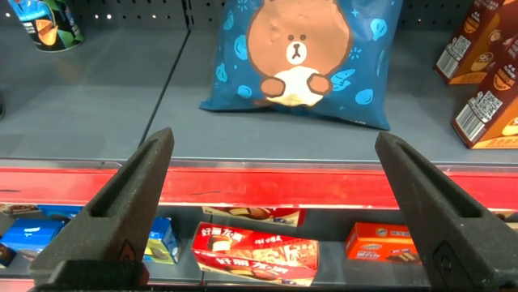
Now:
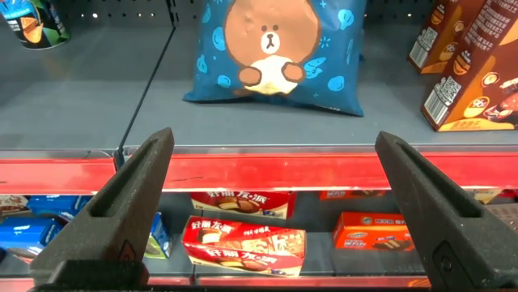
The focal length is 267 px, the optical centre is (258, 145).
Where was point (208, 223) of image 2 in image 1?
[218, 230]
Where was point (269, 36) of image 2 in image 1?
[296, 45]
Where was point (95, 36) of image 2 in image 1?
[109, 38]
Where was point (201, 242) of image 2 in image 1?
[211, 250]
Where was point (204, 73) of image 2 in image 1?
[223, 82]
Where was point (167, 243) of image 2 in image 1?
[176, 249]
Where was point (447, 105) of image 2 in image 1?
[484, 122]
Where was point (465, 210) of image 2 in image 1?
on the gripper
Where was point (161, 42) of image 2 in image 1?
[176, 46]
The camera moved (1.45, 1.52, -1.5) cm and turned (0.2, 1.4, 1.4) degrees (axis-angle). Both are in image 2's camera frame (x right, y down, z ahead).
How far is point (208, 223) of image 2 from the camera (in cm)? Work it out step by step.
Match in image 1: (218, 230)
Lens distortion: small
Corrected for the turn = (218, 230) rotated by (-0.2, -1.4, -1.4) degrees = (213, 232)
Shift in y = 232 − 223 = 9 px, too small to triangulate
Estimated depth ≈ 56.7 cm
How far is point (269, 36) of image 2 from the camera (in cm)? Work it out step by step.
Match in image 1: (296, 45)
Lens distortion: small
Corrected for the turn = (296, 45) rotated by (-0.2, -1.4, -1.4) degrees = (287, 46)
Shift in x = 287 − 269 = 18 px
Pixels from centre = 287 − 258 = 29 px
Depth = (focal length × move right − pixels from centre × move ahead) ÷ shift = (267 × 1.45 − 29 × (-1.5)) ÷ 18 = (387.15 − (-43.5)) ÷ 18 = 430.65 ÷ 18 = 23.9 cm
